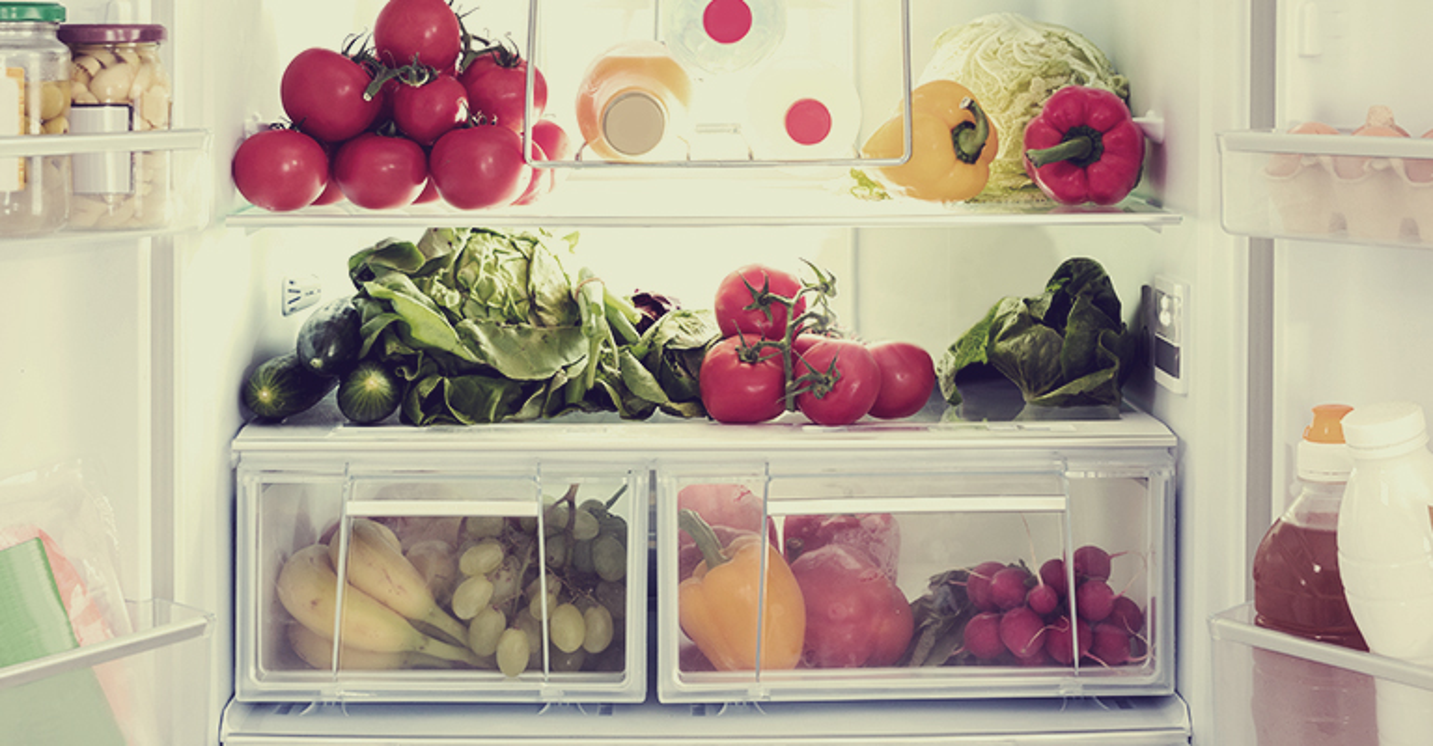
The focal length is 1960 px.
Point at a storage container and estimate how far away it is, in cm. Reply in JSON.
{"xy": [928, 558], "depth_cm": 147.9}
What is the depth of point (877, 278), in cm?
178.0
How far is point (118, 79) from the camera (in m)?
1.181
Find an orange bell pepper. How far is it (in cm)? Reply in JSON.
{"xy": [741, 603], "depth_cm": 145.6}
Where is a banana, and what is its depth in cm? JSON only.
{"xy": [357, 610], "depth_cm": 146.3}
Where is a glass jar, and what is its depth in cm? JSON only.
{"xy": [111, 109], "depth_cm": 117.5}
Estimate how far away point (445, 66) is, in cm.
151.4
